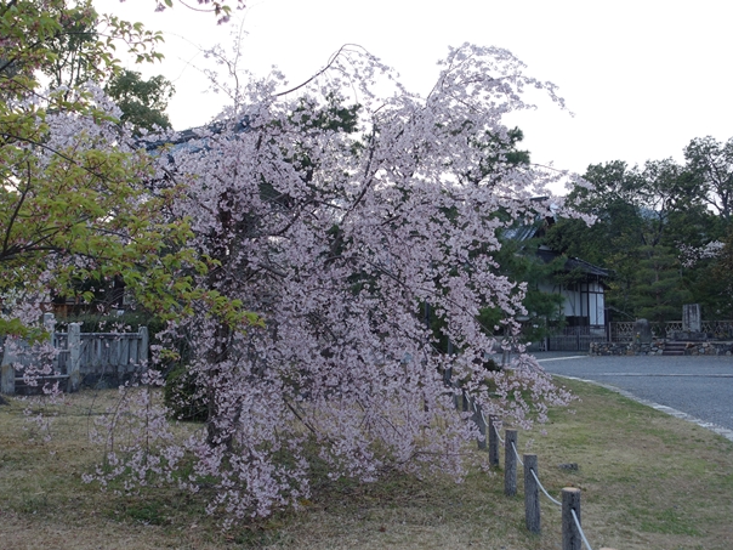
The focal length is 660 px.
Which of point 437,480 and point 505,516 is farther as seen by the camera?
point 437,480

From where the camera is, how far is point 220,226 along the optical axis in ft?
19.4

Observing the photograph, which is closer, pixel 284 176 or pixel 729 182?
pixel 284 176

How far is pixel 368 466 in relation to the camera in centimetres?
558

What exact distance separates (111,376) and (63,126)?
317 inches

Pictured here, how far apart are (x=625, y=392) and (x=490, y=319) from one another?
5083 mm

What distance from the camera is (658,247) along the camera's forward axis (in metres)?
29.2

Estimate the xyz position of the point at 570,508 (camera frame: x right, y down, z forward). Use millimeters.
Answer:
(1260, 1435, 4049)

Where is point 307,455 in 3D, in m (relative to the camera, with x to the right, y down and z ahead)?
(-0.64, 1.97, 7.16)

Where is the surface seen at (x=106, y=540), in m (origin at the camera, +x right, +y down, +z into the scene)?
(-1.89, 1.93, 4.78)

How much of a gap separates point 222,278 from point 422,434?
2.42 m

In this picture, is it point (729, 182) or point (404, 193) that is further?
point (729, 182)

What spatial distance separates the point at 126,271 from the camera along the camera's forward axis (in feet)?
12.9

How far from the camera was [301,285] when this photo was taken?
5.81 metres

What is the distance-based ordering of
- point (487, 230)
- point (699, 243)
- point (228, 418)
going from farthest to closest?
1. point (699, 243)
2. point (487, 230)
3. point (228, 418)

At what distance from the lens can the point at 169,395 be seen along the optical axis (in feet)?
27.2

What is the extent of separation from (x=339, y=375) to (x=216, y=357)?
3.67ft

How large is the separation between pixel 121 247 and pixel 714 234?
3441 cm

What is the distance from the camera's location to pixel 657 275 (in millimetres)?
29242

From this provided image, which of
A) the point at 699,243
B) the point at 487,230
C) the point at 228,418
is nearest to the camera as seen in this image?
the point at 228,418

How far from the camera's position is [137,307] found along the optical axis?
19.7 ft

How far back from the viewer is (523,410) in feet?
21.0

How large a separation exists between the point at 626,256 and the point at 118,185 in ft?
105
